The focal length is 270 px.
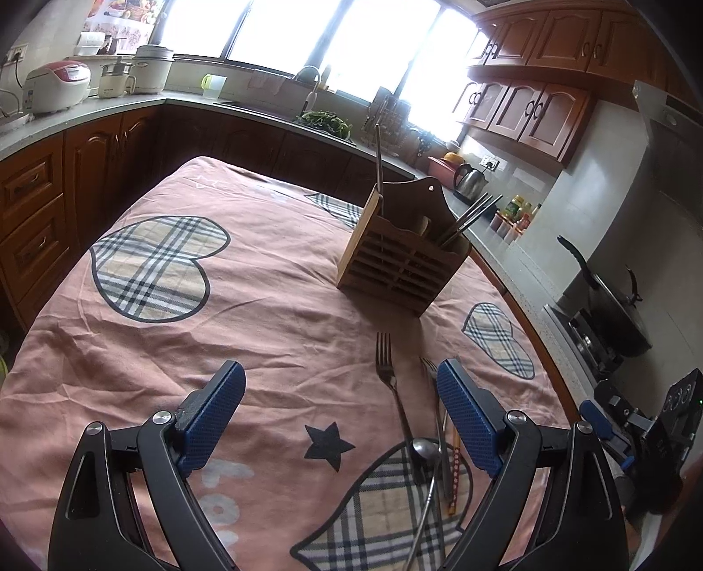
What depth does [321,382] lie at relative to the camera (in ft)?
0.80

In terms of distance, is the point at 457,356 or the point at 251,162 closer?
the point at 457,356

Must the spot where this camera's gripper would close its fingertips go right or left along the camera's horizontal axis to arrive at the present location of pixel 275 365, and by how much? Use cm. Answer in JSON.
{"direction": "left", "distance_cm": 5.6}

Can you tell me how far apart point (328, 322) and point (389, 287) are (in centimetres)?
10.9

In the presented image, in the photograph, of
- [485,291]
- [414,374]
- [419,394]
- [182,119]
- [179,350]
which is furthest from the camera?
[182,119]

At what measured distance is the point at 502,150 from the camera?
4.568ft

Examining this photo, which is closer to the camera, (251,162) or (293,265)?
(293,265)

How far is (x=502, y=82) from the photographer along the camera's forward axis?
1.04 meters

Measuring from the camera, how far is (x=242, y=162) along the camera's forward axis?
1.23 m

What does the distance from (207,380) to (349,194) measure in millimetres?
1339

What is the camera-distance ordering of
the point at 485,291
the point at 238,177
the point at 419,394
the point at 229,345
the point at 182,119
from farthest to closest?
1. the point at 182,119
2. the point at 485,291
3. the point at 238,177
4. the point at 419,394
5. the point at 229,345

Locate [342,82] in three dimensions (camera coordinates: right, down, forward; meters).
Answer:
(0.032, -1.454, 1.515)

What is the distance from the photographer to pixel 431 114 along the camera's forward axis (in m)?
1.72

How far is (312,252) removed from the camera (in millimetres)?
408

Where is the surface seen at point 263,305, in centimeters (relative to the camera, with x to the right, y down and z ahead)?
(-8.1, 1.8, 28.5)

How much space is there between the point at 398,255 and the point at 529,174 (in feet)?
4.70

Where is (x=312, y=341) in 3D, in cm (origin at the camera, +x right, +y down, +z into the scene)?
(-2.7, 5.5, 27.8)

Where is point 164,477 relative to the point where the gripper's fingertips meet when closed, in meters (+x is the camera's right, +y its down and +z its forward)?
(-0.043, 0.012, -0.086)

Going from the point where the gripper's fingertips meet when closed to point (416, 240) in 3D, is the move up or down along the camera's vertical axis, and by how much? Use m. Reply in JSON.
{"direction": "up", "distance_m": 0.095}

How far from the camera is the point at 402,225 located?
14.60 inches

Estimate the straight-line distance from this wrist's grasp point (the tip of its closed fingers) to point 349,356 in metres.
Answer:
0.16

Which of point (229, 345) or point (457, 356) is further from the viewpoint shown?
point (457, 356)

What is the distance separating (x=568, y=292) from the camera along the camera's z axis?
2.297ft

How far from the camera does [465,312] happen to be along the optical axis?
1.547 feet

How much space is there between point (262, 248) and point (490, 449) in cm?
35.7

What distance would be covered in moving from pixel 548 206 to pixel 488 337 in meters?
0.81

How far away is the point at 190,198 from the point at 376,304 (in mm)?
344
